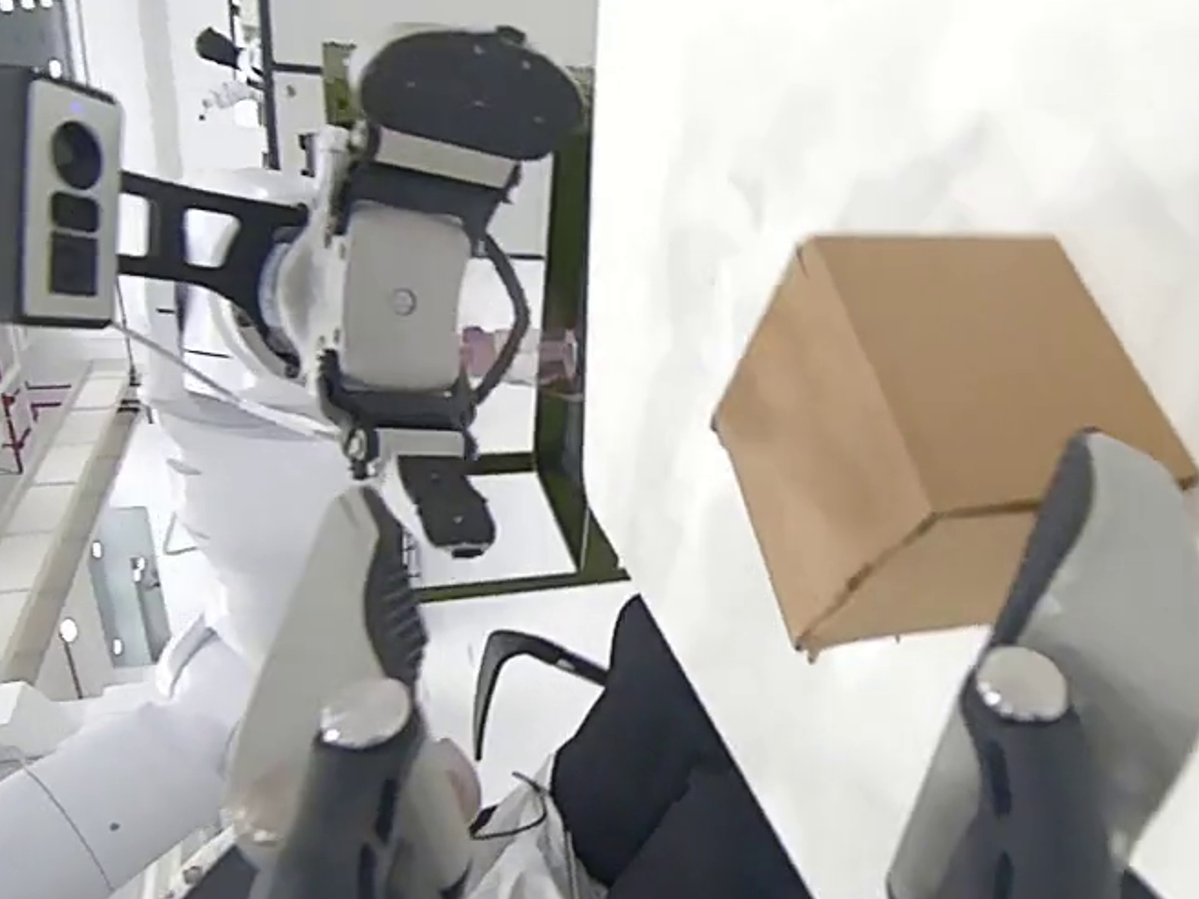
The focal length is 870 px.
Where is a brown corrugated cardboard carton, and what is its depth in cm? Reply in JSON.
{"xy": [911, 388], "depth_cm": 19.9}
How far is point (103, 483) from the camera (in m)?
5.829
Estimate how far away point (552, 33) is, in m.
1.660
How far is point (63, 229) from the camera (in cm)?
22.5
